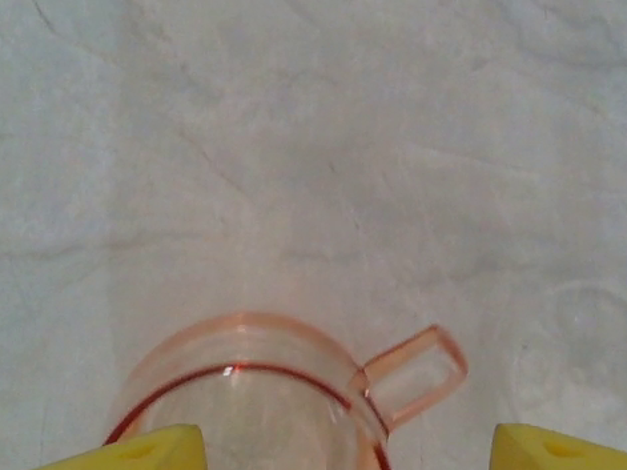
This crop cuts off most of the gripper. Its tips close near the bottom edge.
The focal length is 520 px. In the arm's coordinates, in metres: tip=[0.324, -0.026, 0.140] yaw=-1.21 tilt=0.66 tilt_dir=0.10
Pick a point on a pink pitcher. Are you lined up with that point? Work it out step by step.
Pink pitcher: at (258, 433)
Spot straight below the gripper: (287, 397)
Error right in the image ≈ -0.012 m
Error up in the image ≈ -0.014 m
Image right, in the arm's axes = (cos(yaw), sin(yaw)) = (cos(-1.21), sin(-1.21)) = (0.353, -0.936)
Image up, in the arm's axes = (-sin(yaw), cos(yaw)) = (0.936, 0.353)
Move = error right * image right + error up * image up = -0.012 * (0.353, -0.936) + (-0.014) * (0.936, 0.353) = (-0.017, 0.006) m
Target = tip + move = (0.324, -0.026) + (-0.017, 0.006) = (0.307, -0.020) m
Distance to move = sqrt((-0.017)^2 + 0.006^2) = 0.018 m
Lined up (within 0.02 m)? 0.018 < 0.02, so yes
